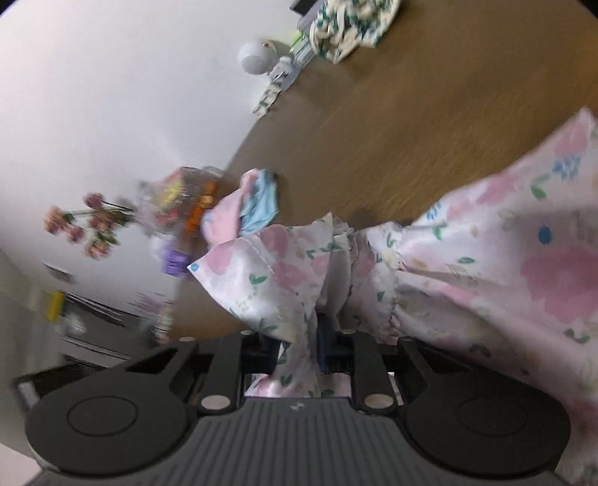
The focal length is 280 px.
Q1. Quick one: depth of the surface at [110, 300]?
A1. In camera coordinates, the surface at [110, 300] has a depth of 250.4 cm.

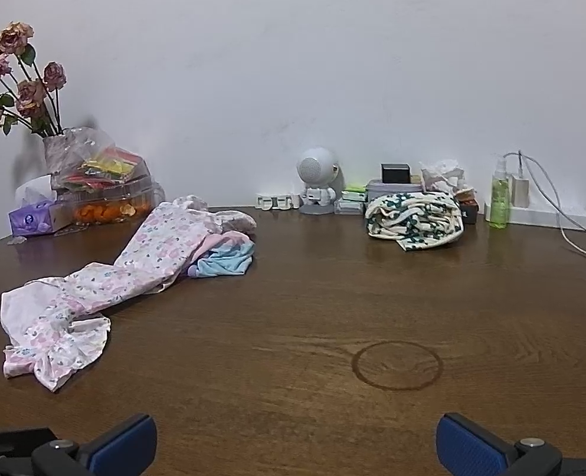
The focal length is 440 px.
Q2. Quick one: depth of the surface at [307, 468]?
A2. In camera coordinates, the surface at [307, 468] has a depth of 24.8 cm.

